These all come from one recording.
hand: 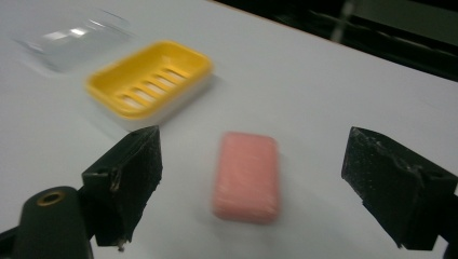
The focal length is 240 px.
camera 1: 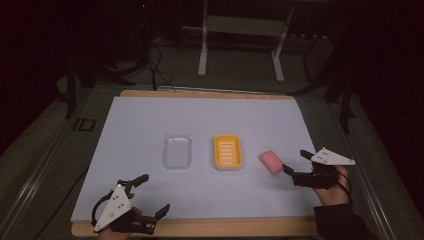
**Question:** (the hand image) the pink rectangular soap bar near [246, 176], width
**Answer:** 51 millimeters.

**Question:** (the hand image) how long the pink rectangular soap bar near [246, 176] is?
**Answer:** 75 millimeters.

